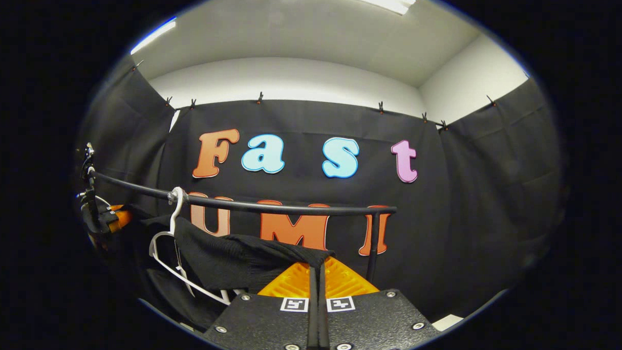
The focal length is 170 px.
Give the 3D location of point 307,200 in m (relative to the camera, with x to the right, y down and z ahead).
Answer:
(-0.017, 0.137, 0.754)

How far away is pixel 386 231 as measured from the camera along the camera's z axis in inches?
30.10

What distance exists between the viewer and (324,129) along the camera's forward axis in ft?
3.01

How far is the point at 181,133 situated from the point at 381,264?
1580mm

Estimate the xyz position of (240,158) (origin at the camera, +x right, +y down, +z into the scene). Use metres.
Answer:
(-0.383, -0.099, 0.827)

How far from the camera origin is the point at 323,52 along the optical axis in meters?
1.78

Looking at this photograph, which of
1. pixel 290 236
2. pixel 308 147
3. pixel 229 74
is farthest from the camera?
pixel 229 74

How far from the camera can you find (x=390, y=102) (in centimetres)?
188.2

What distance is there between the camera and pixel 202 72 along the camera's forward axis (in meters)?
1.40

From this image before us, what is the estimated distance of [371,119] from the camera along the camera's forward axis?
38.47 inches

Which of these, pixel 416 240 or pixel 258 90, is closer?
pixel 416 240

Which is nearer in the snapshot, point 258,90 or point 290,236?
point 290,236

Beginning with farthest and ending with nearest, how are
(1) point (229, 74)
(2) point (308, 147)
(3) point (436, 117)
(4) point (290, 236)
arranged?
(3) point (436, 117) > (1) point (229, 74) > (2) point (308, 147) > (4) point (290, 236)

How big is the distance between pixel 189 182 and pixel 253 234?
51.1 cm

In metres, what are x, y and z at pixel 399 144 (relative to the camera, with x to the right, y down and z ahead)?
(0.564, -0.225, 0.919)

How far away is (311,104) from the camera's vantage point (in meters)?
0.98

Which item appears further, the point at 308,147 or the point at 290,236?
the point at 308,147

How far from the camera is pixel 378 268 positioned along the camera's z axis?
703mm

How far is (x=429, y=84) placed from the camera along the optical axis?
1.91m

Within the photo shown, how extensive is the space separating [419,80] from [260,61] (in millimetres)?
2699

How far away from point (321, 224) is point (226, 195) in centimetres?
50.6

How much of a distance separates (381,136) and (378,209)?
0.74m

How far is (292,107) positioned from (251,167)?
50.9cm
